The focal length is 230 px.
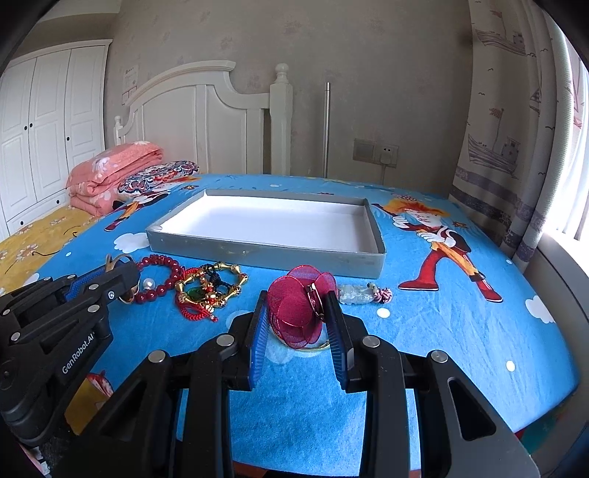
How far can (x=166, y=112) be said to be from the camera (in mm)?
1010

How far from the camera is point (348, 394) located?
126mm

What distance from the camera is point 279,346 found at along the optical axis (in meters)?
0.16

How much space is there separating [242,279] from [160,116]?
1.38 m

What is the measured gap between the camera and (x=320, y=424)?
107mm

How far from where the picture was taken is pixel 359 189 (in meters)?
0.52

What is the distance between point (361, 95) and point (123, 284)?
36.26 inches

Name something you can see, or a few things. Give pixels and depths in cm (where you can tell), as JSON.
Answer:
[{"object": "blue cartoon cloth", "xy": [459, 331], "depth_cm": 16.3}, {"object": "red fabric flower clip", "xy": [300, 305], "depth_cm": 11.5}, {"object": "pale jade charm", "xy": [359, 294], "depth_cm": 19.9}, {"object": "white floor", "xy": [270, 222], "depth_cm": 34.0}, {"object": "red bead bracelet", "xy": [163, 261]}]

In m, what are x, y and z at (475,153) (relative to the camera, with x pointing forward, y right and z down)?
(0.431, 0.480, -0.240)

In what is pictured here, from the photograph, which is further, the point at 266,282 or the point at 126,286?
the point at 266,282

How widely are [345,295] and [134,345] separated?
19.5 centimetres

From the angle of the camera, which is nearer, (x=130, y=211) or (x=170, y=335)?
(x=170, y=335)

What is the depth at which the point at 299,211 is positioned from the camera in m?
0.37

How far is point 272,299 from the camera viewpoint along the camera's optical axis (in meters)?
0.12

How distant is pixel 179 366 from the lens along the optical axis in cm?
6.1

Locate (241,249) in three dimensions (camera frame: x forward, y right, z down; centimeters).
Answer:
(23.8, -5.8, 0.7)

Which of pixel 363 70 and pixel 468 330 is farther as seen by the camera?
pixel 363 70
